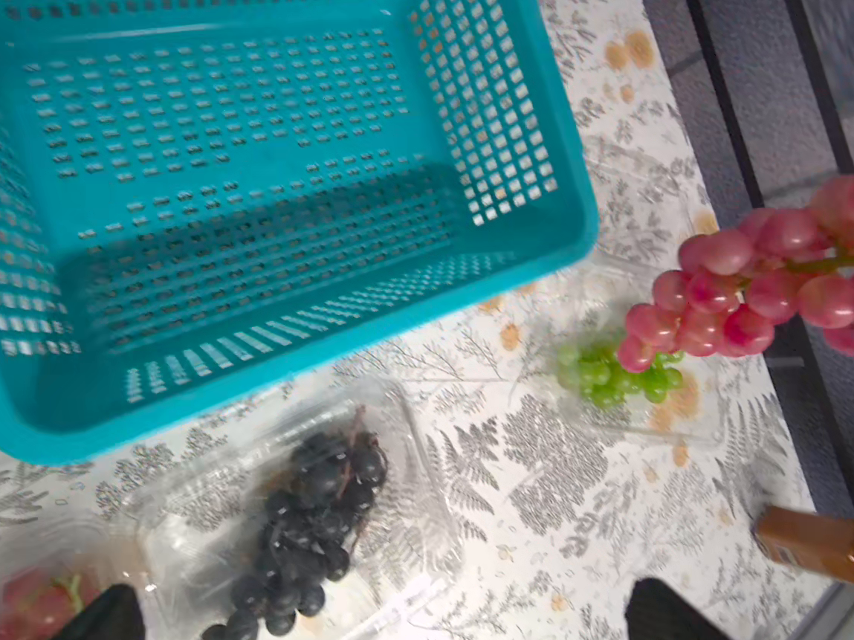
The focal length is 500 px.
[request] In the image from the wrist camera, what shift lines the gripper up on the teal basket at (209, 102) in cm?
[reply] 11 cm to the left and 6 cm up.
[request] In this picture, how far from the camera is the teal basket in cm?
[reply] Approximately 34 cm.
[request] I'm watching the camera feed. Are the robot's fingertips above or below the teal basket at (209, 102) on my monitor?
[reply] Below.
